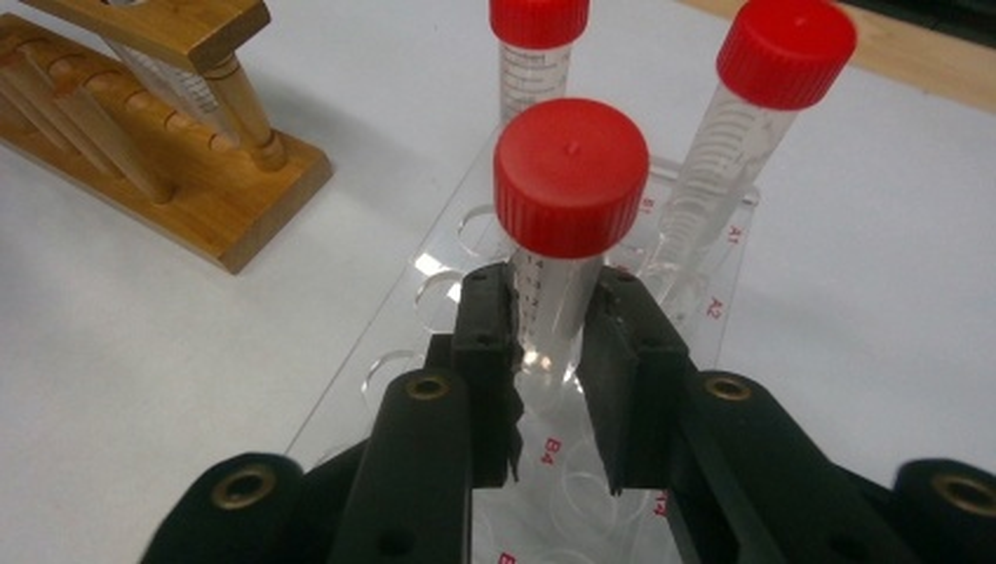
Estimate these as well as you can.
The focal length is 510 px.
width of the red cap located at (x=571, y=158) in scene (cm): 1.5
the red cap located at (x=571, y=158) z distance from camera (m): 0.054
